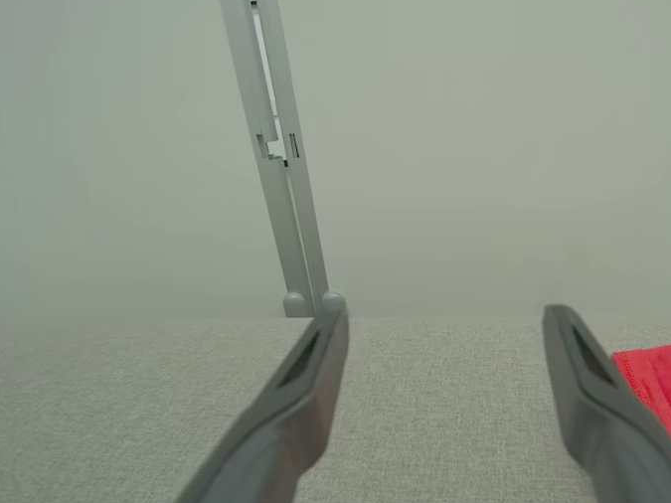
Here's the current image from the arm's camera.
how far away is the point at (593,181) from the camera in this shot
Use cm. 68.0 cm.
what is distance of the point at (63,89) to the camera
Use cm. 84.6 cm.
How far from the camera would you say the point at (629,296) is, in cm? 72.8 cm.
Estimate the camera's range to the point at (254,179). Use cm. 82.5 cm.
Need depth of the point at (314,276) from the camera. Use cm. 86.4 cm.
